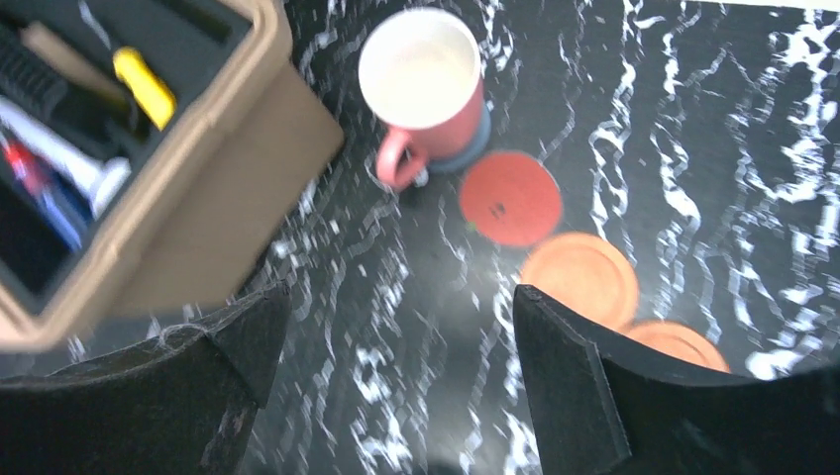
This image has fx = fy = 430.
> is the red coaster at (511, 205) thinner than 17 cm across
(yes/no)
yes
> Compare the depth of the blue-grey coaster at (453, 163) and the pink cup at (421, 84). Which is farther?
the blue-grey coaster
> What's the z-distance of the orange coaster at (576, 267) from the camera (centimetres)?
approximately 34.1 cm
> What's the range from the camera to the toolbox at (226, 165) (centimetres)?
approximately 27.3 cm
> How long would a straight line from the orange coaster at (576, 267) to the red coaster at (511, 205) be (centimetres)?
approximately 7.3 cm
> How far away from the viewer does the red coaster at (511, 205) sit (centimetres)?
approximately 36.2 cm
